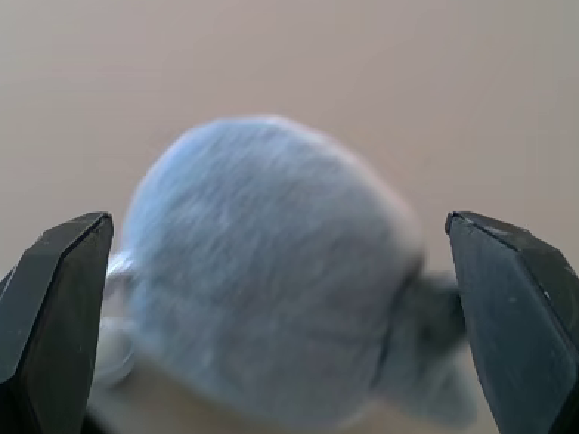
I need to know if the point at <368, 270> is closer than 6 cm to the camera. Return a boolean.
False

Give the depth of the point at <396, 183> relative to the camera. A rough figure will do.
Around 24 cm

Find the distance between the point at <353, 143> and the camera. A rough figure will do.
Around 25 cm

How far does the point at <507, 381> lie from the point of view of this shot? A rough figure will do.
Around 10 cm

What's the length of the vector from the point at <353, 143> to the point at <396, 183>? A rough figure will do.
Around 3 cm

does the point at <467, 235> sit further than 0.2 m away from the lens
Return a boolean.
False

